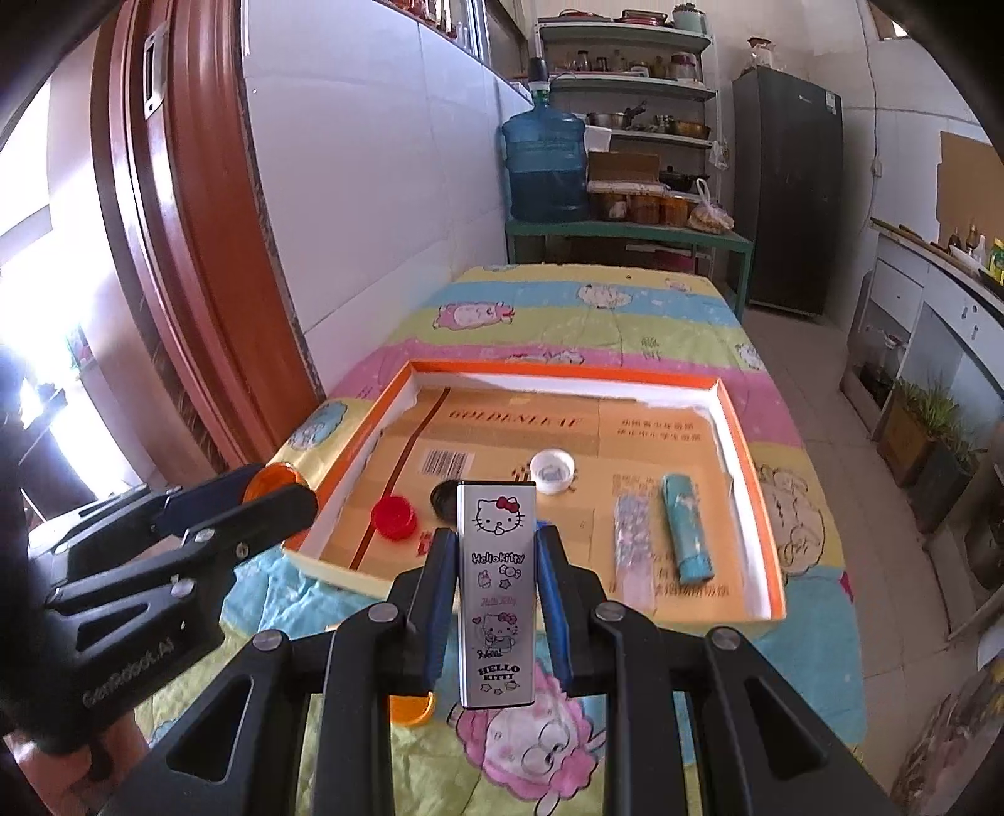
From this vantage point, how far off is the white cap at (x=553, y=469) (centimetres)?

Its depth is about 26.7 cm.

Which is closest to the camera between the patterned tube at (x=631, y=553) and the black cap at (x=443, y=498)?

Closer: the patterned tube

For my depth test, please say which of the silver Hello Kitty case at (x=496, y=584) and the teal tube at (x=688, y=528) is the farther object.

The teal tube is the farther one.

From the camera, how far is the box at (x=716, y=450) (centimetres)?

27.9 cm from the camera.

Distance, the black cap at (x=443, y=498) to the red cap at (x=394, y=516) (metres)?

Somewhere around 0.036 m.

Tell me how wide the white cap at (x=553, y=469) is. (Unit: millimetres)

Approximately 32 mm.

